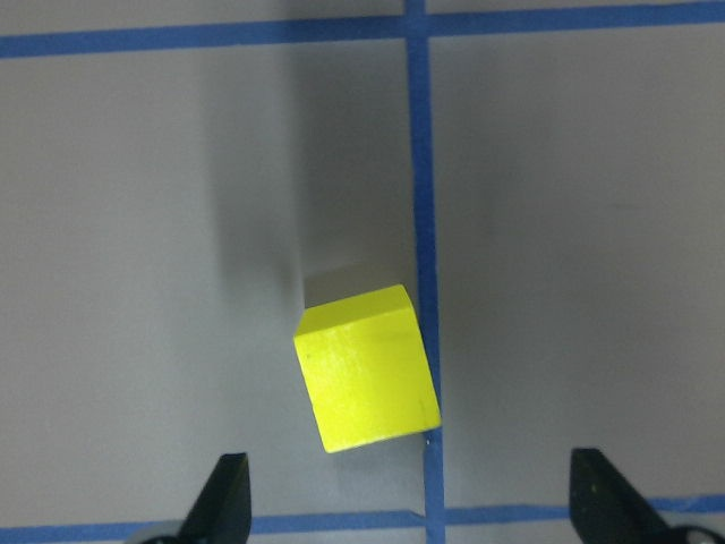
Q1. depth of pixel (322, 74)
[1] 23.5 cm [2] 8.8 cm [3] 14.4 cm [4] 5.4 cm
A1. [1] 23.5 cm

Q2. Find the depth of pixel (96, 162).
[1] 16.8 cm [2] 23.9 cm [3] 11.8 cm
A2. [2] 23.9 cm

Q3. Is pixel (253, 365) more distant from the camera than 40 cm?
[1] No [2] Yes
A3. [1] No

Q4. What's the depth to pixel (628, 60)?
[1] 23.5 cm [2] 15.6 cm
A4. [1] 23.5 cm

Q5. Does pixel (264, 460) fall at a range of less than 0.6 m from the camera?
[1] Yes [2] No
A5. [1] Yes

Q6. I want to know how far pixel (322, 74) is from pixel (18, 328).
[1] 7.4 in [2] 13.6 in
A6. [1] 7.4 in

